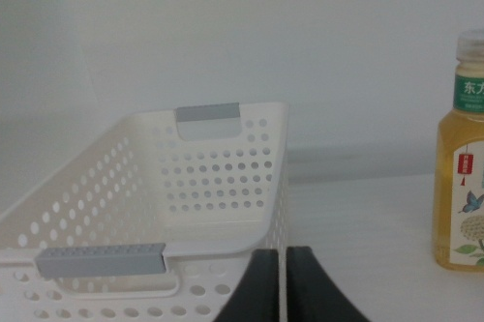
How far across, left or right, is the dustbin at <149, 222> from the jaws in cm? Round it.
left 13 centimeters
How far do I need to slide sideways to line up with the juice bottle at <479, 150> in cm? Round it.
right 16 centimeters
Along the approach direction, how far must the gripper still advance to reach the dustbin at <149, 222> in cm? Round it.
34 centimeters
